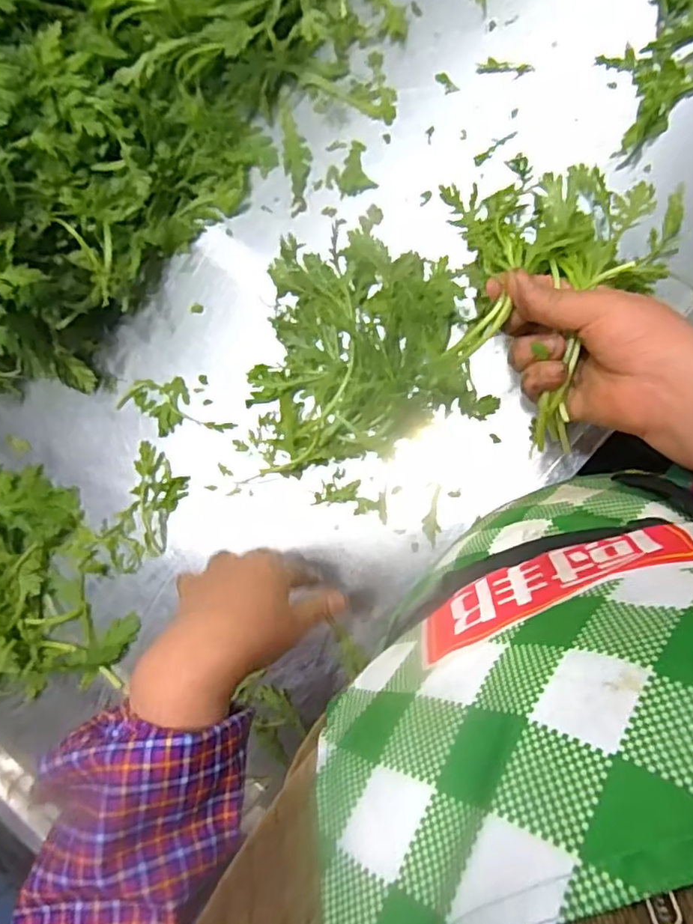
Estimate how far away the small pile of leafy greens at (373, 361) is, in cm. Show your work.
Opposite edges: (247, 377), (468, 314)
Real size ~ 18.6 cm
Size in pixels = sqrt((468 - 247)**2 + (377 - 314)**2) = 230 px
Focal length ~ 580 px
Distance from the camera = focal length * real size / size in pixels = 580 * 18.6 / 230 = 46.9 cm
